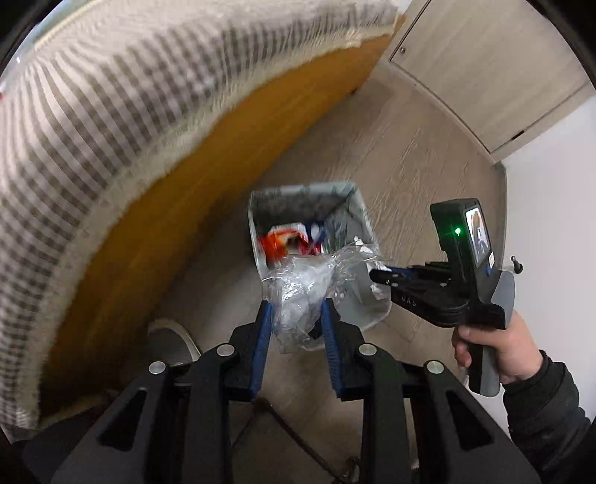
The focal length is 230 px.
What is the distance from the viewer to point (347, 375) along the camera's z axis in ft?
0.233

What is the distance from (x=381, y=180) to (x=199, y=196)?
22.15 inches

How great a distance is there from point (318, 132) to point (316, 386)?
2.358ft

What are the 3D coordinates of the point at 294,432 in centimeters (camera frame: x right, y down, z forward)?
(-0.1, 39.2, 37.9)

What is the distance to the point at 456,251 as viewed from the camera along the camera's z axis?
141 mm

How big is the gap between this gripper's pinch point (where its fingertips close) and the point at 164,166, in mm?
164

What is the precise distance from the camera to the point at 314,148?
0.630 meters

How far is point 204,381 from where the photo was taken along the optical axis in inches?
2.46

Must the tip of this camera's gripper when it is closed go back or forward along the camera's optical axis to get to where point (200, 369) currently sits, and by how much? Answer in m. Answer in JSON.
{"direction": "back", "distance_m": 0.063}

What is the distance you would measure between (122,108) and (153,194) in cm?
10.3

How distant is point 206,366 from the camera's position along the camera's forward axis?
70 millimetres

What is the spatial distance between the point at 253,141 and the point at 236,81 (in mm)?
155

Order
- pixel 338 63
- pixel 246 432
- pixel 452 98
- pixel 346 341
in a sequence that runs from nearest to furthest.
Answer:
pixel 346 341
pixel 338 63
pixel 246 432
pixel 452 98

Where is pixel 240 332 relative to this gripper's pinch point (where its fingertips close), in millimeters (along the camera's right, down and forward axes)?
(-24, 2, -35)

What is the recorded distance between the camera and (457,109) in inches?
33.07

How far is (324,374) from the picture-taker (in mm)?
498

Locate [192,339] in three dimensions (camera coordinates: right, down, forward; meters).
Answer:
(-0.227, 0.197, 0.447)

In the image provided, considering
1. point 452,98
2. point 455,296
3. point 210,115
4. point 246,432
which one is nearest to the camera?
point 455,296

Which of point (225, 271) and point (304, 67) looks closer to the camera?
point (304, 67)

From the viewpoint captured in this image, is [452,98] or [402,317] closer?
[402,317]

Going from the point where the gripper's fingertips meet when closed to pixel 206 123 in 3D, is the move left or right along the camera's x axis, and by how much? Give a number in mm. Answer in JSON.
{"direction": "left", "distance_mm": 80}

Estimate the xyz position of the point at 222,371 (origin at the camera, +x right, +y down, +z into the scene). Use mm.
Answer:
(-26, 43, 71)

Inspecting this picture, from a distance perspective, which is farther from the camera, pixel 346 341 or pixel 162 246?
pixel 162 246

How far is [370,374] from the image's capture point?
0.069 m

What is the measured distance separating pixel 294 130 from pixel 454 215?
435 millimetres

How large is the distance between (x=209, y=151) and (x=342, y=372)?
0.256 metres

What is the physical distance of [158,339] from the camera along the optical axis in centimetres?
39.4
